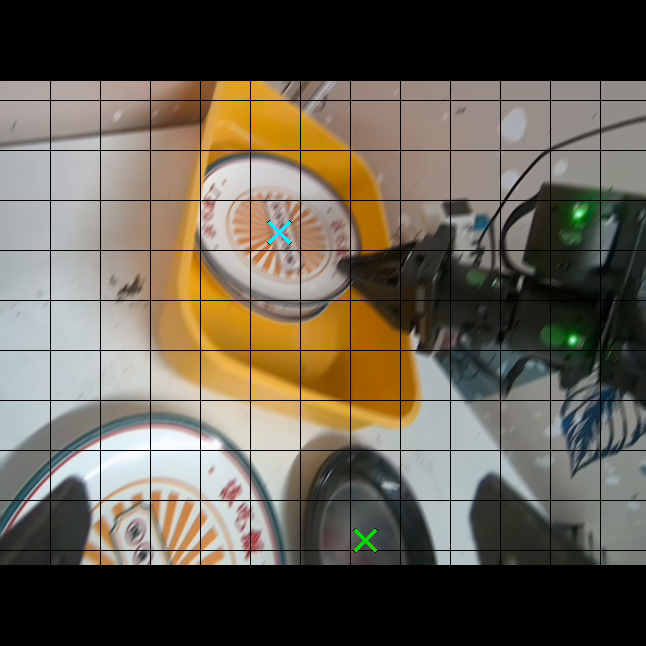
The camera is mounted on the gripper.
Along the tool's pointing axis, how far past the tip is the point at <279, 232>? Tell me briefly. Approx. 33.4 cm.
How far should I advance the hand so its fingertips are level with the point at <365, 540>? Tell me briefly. Looks like 14.0 cm.
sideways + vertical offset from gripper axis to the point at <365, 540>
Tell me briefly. 7.4 cm to the right and 25.3 cm down, roughly.
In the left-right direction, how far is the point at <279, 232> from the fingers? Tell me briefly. From here, 0.5 cm to the right.
